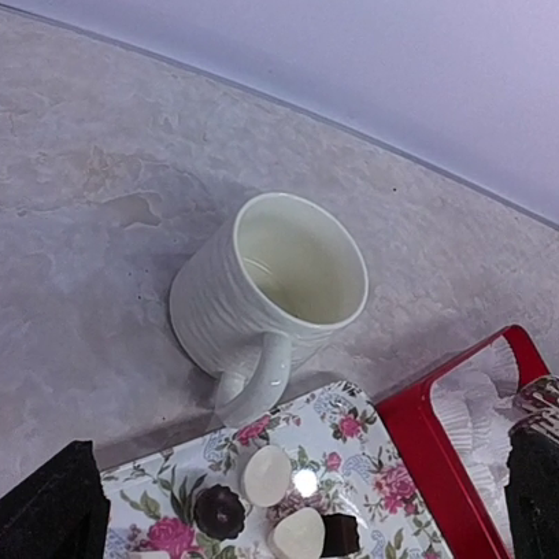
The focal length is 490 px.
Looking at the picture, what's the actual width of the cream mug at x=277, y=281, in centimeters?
8.6 centimeters
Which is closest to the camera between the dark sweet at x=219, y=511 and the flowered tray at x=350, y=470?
the dark sweet
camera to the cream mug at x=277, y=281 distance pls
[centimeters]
32.7 centimeters
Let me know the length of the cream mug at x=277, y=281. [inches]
4.8 inches
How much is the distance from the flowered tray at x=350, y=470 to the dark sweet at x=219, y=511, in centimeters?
10.9 centimeters
